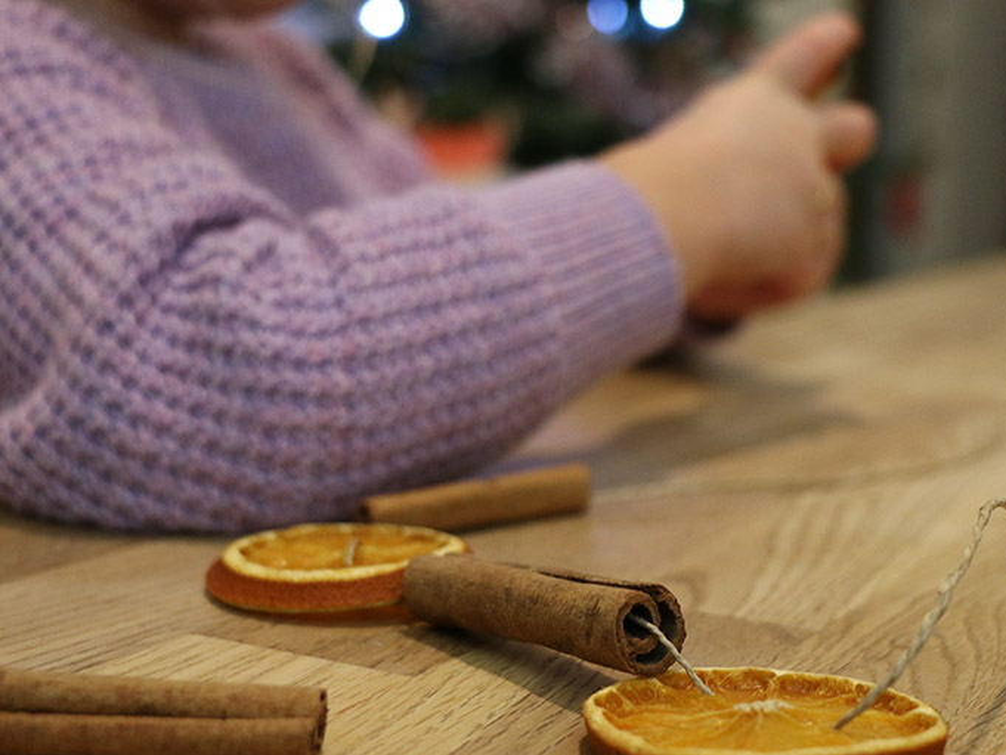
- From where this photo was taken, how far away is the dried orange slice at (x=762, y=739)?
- Roughly 33.1 cm.
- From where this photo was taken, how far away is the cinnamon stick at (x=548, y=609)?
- Roughly 37.1 cm.
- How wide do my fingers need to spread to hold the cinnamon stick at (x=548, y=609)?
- Best guess: 1.4 cm.
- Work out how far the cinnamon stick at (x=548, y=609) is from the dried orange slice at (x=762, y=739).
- 5.9 cm
